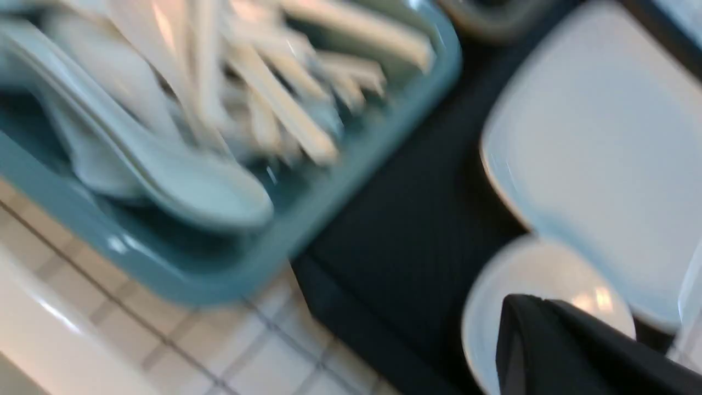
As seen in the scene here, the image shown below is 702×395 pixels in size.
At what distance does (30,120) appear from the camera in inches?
10.05

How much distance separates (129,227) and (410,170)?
0.665 ft

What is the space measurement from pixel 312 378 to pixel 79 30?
23.7cm

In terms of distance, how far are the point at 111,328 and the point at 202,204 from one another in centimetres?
10.8

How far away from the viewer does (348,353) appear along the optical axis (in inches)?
12.58

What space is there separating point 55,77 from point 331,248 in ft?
0.598

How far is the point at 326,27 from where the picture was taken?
0.298 m

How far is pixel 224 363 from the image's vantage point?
0.299 metres

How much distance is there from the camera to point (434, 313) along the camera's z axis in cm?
34.4

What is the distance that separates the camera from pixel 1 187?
0.278 meters

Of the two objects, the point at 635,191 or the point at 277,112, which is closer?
the point at 277,112

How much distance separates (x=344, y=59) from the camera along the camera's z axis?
11.45 inches

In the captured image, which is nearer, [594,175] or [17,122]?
[17,122]

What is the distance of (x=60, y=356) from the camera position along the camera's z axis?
0.443 ft

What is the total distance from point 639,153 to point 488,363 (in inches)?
9.37

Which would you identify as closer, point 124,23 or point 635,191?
point 124,23

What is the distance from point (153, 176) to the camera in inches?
9.57

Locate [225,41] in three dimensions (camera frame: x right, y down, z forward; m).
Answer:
(-0.074, -0.094, 0.287)

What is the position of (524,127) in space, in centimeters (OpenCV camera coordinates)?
(13.5, -6.1, 39.4)

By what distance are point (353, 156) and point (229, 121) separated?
0.251 ft

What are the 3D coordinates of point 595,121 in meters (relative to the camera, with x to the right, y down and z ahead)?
(0.203, -0.069, 0.417)
